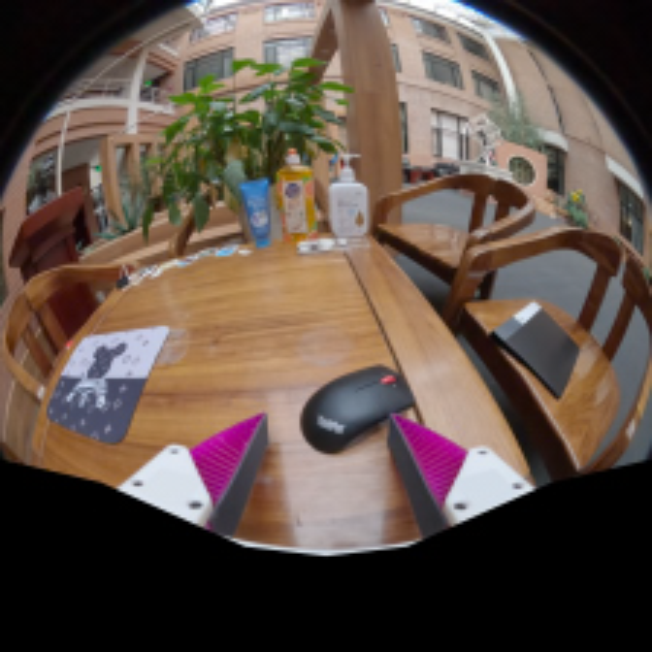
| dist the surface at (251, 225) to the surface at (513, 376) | 67.6 centimetres |
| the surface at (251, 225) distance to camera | 53.3 centimetres |
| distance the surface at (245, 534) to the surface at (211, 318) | 29.0 centimetres |
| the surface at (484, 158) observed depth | 417.1 centimetres |
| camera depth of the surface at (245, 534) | 12.5 centimetres |
